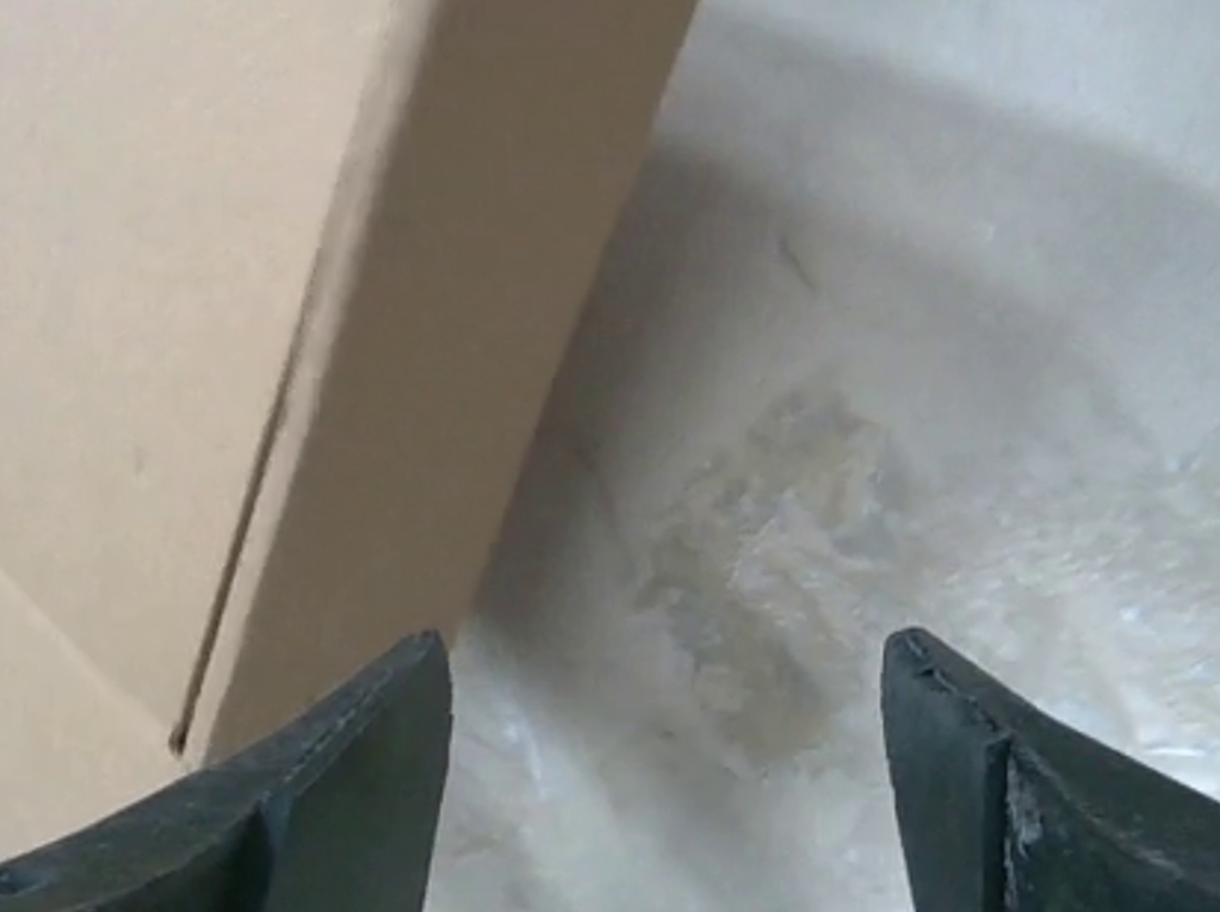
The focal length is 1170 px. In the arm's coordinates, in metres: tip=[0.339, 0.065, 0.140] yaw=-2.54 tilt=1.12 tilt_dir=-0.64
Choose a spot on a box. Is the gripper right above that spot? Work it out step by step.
Box: pixel (169, 163)
Spot straight below the gripper: (992, 667)
Gap right in the picture ≈ -0.091 m
Gap up in the picture ≈ 0.085 m
Picture right, in the arm's axes = (cos(yaw), sin(yaw)) = (cos(-2.54), sin(-2.54)) = (-0.824, -0.566)
Picture up, in the arm's axes = (-sin(yaw), cos(yaw)) = (0.566, -0.824)
Move = gap right · picture right + gap up · picture up = -0.091 · (-0.824, -0.566) + 0.085 · (0.566, -0.824) = (0.123, -0.019) m
Target = tip + move = (0.339, 0.065) + (0.123, -0.019) = (0.462, 0.046) m
Distance to move = √(0.123² + (-0.019)²) = 0.124 m
Lined up (within 0.02 m)? 0.124 ≥ 0.02, so no
